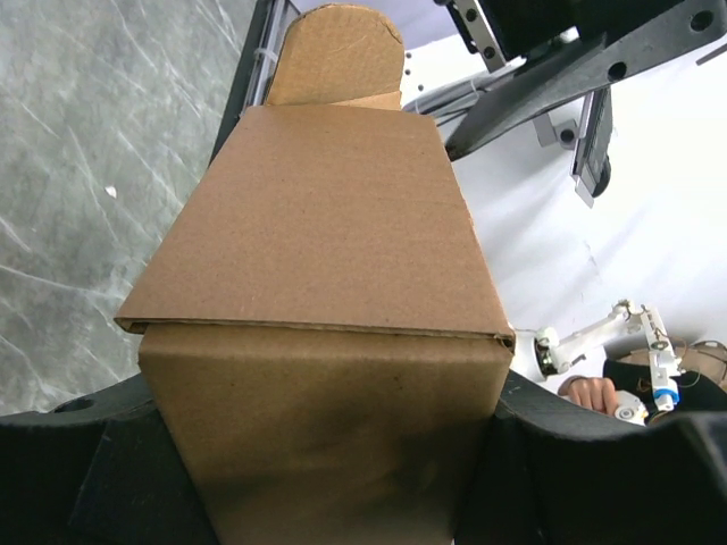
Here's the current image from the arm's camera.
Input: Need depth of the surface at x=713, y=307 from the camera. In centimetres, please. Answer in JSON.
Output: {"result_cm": 161.8}
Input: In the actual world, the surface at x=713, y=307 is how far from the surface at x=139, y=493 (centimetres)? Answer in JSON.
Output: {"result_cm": 204.5}
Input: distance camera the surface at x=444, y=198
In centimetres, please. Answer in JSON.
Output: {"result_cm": 9.9}
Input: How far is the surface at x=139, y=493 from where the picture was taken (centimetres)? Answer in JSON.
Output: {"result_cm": 6.7}
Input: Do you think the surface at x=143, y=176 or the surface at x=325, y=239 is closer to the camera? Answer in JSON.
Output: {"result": "surface at x=325, y=239"}
